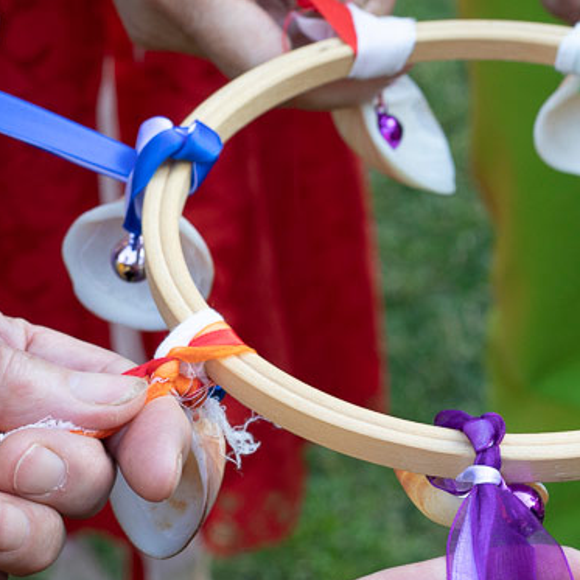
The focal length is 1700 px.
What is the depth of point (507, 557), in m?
0.408
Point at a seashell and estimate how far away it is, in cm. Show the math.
Position in the image: (185, 498)
Edge pixels: (139, 549), (226, 420)
Span in pixels = √((226 − 139)² + (549 − 420)²) = 156 px
True span ≈ 3.9 cm
Depth = focal length × true span ÷ span in pixels = 1700 × 3.9 ÷ 156 = 42.5 cm
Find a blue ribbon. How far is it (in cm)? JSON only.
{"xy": [56, 132], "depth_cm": 46.0}
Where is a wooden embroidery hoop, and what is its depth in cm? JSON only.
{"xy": [517, 450], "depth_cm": 40.1}
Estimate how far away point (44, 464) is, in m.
0.400
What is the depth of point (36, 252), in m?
0.645
